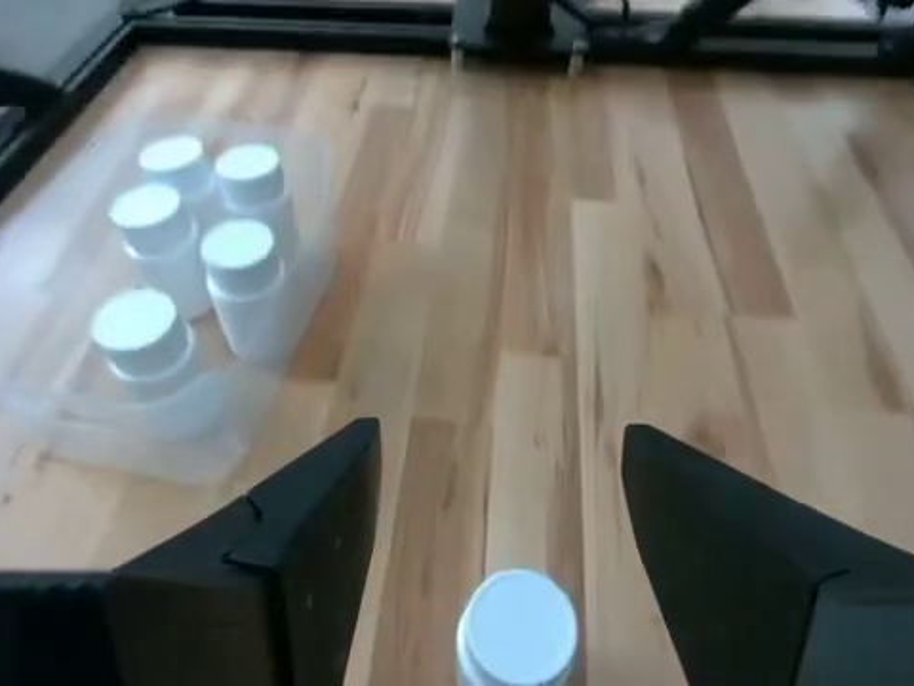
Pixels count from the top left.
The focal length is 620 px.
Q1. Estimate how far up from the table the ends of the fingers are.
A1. The tool tip's height over the table is 185 mm.

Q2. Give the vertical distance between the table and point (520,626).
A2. Relative to the table, the height of point (520,626) is 70 mm.

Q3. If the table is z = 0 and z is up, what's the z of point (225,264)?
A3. Point (225,264) is 76 mm above the table.

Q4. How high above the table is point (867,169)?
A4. Measured up from the table, point (867,169) is at 0 mm.

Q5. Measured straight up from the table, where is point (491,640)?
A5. Point (491,640) is 70 mm above the table.

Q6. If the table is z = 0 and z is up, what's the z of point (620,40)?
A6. Measured up from the table, point (620,40) is at 21 mm.

